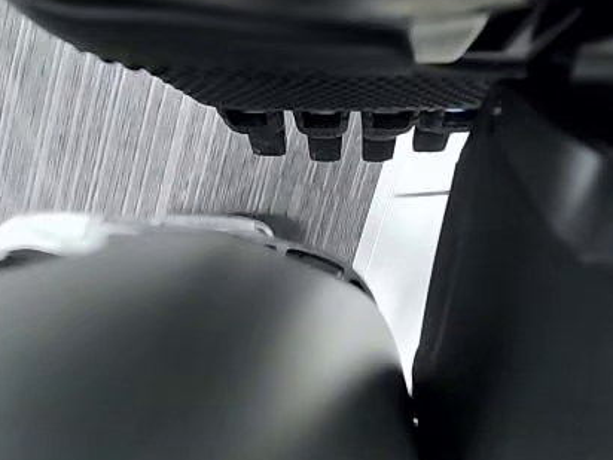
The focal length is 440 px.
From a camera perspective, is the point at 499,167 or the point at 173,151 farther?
the point at 173,151

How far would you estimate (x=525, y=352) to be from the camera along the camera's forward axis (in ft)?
0.163

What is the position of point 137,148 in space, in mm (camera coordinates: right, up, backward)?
(-223, 108, -621)

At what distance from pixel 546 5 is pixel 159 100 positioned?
0.632 metres

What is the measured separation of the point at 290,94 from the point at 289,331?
1.55 inches

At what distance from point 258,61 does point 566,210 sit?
0.136 feet

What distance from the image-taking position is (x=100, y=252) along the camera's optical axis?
8.1cm

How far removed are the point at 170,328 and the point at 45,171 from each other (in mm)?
633

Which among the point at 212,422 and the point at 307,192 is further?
the point at 307,192

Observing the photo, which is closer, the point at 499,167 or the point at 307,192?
the point at 499,167

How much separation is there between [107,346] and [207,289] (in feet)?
0.062

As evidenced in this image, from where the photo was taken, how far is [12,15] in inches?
23.50

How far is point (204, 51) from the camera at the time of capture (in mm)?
58

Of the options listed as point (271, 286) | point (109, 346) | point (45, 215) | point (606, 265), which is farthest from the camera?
point (45, 215)

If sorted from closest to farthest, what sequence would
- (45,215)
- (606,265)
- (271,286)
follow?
(606,265), (271,286), (45,215)

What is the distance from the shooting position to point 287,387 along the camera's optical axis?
0.222ft

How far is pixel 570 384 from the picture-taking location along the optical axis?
0.047 meters

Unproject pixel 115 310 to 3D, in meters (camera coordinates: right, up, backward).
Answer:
(-0.029, -0.012, -0.069)

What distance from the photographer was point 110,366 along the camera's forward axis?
61 millimetres

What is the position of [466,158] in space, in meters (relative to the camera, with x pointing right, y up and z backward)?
(0.021, 0.010, -0.058)

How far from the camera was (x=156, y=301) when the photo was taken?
73 millimetres

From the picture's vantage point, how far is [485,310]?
0.054 metres
